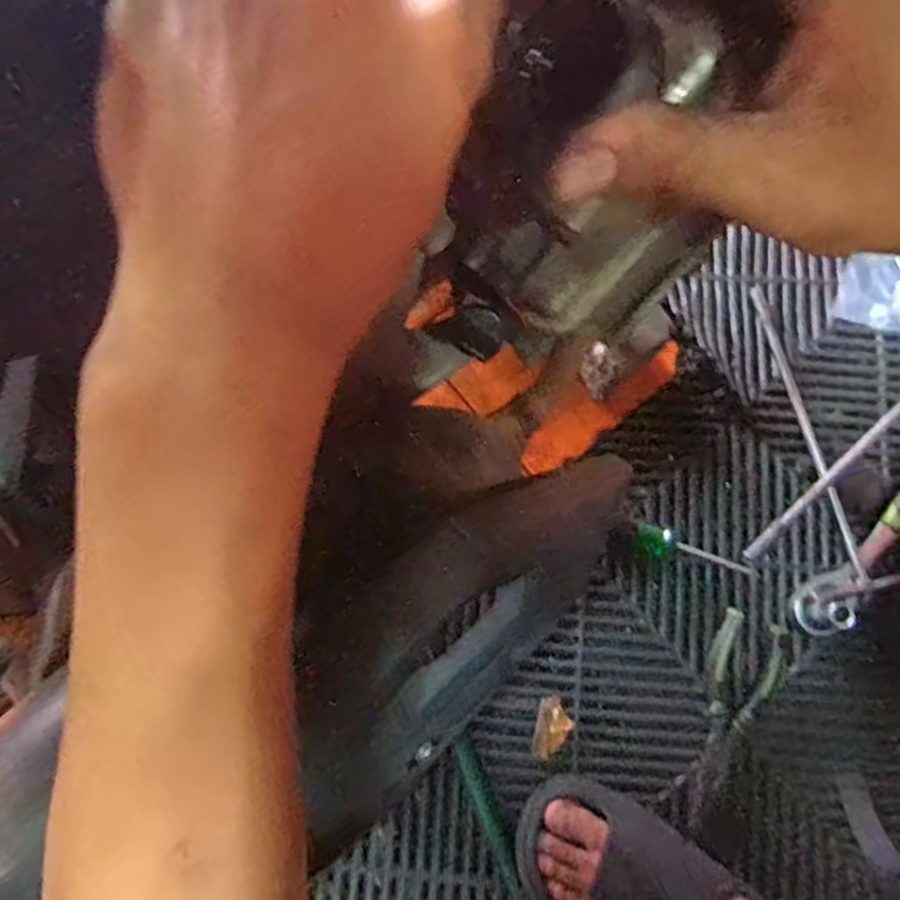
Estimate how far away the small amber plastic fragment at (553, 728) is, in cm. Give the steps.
Edge pixels: (557, 696), (543, 763)
Physical size ≈ 6.0 cm
Size in pixels = √((557 - 543)² + (763 - 696)²) = 68 px
Focal length ≈ 680 px
Depth = focal length · physical size / size in pixels = 680 · 6.0 / 68 = 60.0 cm
